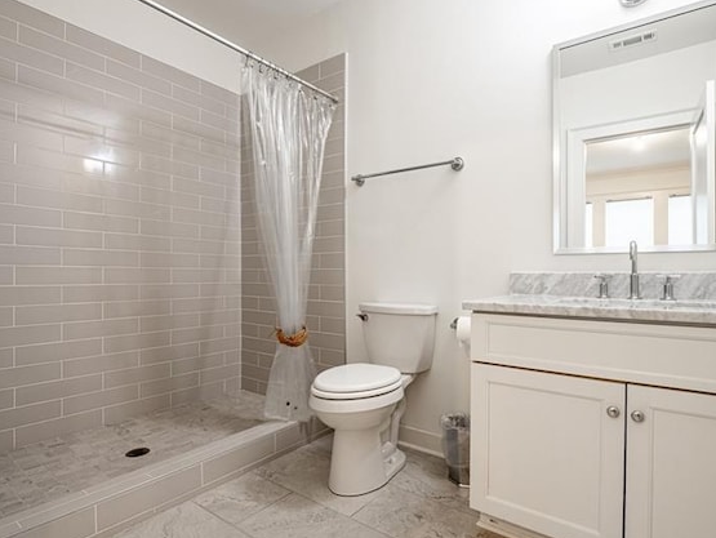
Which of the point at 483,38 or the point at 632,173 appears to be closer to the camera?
the point at 632,173

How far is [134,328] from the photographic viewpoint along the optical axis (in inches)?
93.9

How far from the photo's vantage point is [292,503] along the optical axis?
1655mm

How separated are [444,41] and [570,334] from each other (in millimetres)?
1582

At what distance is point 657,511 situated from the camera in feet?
3.63

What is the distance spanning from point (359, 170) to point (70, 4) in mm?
1732

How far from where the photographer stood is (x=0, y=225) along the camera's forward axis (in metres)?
1.92

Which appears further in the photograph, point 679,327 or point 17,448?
point 17,448

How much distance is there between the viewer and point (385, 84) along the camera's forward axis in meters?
2.27

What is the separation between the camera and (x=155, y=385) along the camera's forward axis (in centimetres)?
246

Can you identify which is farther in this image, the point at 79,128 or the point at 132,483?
the point at 79,128

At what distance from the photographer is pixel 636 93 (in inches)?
63.8

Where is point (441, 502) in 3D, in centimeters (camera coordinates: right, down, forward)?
(35, 96, 167)

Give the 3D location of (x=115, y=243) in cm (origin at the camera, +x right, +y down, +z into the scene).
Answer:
(-137, -14, 231)

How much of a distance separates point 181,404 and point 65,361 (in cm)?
72

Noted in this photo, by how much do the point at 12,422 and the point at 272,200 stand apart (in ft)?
5.34

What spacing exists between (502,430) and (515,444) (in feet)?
0.18

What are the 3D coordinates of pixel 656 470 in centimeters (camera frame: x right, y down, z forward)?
(82, 55, 111)

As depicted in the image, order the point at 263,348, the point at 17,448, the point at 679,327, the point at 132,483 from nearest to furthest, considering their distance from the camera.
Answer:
the point at 679,327, the point at 132,483, the point at 17,448, the point at 263,348

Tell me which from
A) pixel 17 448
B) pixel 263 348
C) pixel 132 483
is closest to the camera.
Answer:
pixel 132 483

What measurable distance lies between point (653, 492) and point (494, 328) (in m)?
0.61

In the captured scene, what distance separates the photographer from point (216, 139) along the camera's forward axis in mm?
2839

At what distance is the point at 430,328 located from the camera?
2020mm
